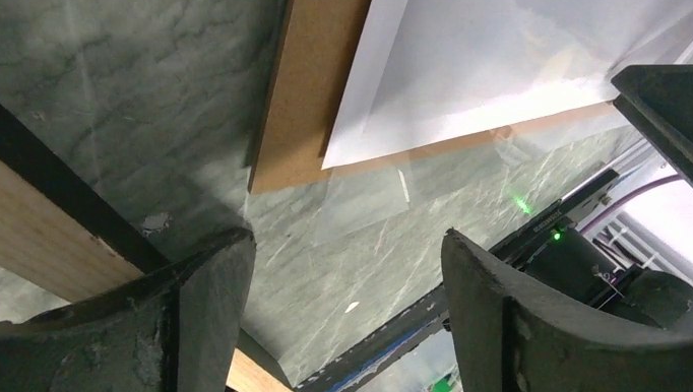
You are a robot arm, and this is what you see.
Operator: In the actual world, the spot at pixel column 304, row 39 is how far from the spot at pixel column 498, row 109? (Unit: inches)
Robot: Roughly 4.3 in.
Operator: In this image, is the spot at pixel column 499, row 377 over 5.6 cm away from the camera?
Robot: Yes.
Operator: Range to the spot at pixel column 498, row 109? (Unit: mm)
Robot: Roughly 182 mm.
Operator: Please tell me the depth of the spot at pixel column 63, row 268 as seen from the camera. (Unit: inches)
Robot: Roughly 3.6 in.
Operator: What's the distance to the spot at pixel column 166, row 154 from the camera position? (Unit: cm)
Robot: Roughly 10.9 cm.
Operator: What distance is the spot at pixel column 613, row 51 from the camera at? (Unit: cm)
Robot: Roughly 21.3 cm.
